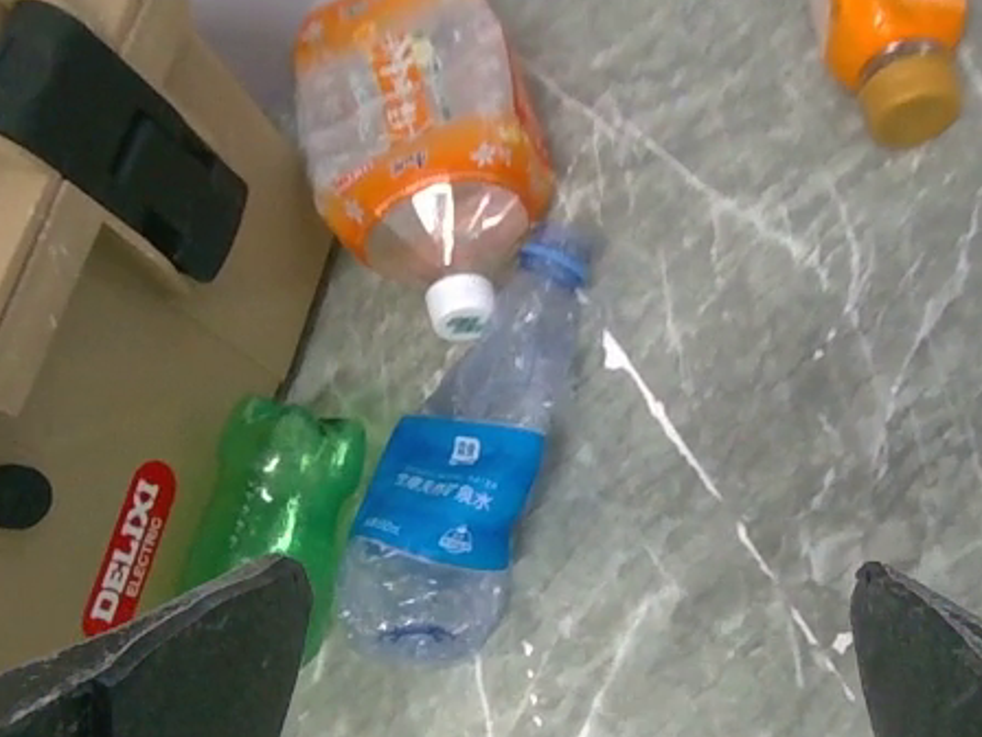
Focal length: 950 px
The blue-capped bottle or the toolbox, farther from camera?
The blue-capped bottle.
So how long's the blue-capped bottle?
About 0.189 meters.
